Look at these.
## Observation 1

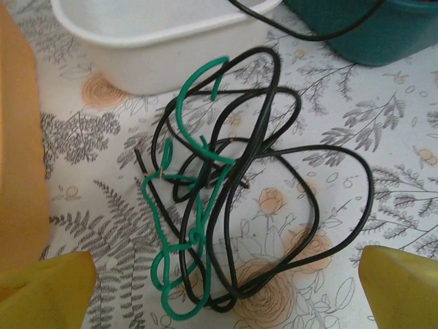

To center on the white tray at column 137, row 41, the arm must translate left.
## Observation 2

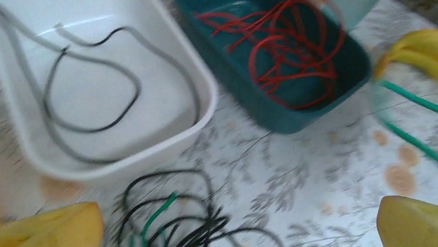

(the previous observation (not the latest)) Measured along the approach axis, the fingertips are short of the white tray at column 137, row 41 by 10 centimetres.
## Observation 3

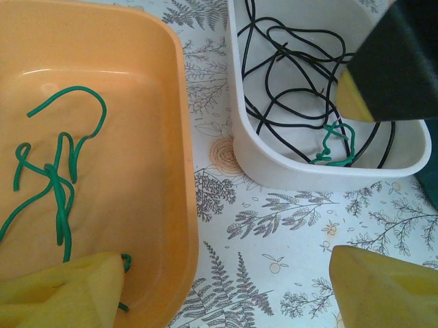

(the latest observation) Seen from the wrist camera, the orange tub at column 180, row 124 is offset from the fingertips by 3 centimetres left.
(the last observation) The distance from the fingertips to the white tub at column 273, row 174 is 12 centimetres.
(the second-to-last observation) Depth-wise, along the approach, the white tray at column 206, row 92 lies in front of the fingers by 19 centimetres.
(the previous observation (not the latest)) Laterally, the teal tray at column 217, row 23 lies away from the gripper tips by 3 centimetres left.
